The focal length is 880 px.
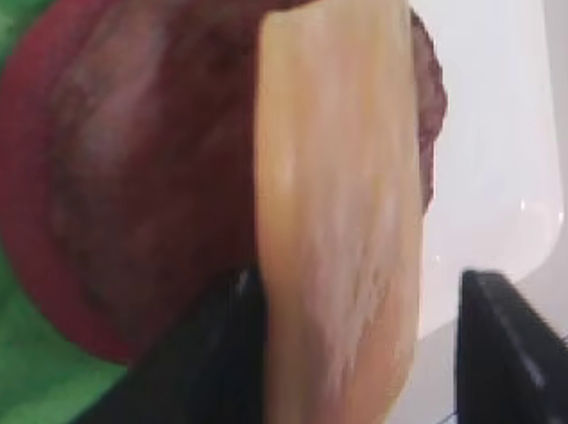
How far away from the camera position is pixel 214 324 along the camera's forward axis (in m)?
0.102

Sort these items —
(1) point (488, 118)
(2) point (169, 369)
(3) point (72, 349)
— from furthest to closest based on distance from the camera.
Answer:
(1) point (488, 118) > (3) point (72, 349) > (2) point (169, 369)

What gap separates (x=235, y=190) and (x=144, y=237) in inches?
0.77

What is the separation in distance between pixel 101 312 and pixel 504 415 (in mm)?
85

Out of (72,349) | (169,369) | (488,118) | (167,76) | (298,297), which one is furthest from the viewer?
(488,118)

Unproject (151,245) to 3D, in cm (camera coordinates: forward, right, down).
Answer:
(15.2, -2.2, 0.5)

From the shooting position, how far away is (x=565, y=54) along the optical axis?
265mm

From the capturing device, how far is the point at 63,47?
147 millimetres

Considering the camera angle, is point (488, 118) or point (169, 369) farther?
point (488, 118)

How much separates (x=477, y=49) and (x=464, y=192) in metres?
0.043

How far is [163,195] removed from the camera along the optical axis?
151 millimetres

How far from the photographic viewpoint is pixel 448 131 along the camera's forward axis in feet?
0.823

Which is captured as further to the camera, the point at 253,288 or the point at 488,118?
the point at 488,118

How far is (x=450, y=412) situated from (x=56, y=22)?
16.2 cm

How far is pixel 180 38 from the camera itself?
14.7 cm

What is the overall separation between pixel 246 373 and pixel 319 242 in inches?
0.83

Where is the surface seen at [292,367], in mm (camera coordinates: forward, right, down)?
(115, 1, 20)

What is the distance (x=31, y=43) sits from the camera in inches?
5.86

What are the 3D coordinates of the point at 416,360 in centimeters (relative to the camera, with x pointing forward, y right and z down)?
(25.9, 3.9, 4.3)

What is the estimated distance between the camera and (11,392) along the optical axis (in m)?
0.171

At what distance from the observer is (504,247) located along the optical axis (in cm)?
27.6

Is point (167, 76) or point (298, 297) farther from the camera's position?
point (167, 76)

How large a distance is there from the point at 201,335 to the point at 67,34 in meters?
0.070
